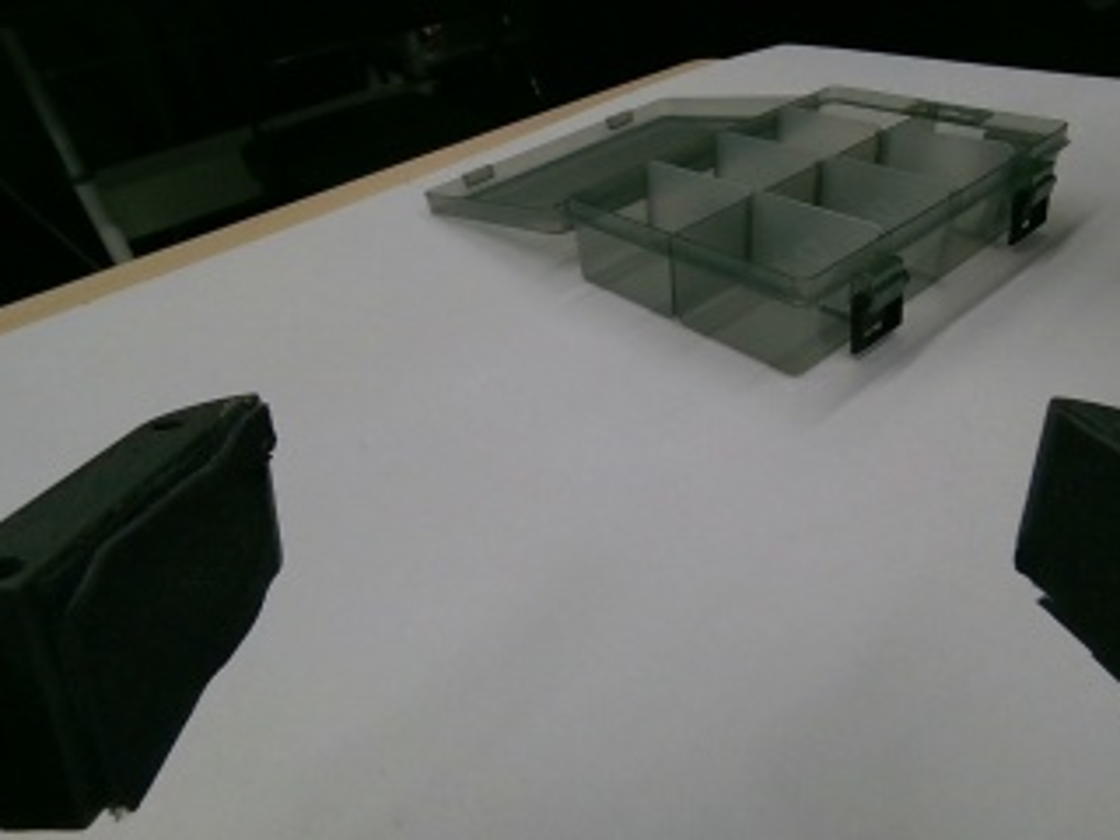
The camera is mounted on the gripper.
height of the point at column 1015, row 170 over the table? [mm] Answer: 39 millimeters
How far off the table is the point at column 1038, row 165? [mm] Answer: 37 millimeters
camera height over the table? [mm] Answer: 169 millimeters
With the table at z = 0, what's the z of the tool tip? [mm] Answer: 93 millimeters
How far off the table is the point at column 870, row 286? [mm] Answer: 31 millimeters
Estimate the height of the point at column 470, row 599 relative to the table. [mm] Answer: 0 millimeters
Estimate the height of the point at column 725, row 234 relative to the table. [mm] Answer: 32 millimeters
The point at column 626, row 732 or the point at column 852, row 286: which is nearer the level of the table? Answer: the point at column 626, row 732
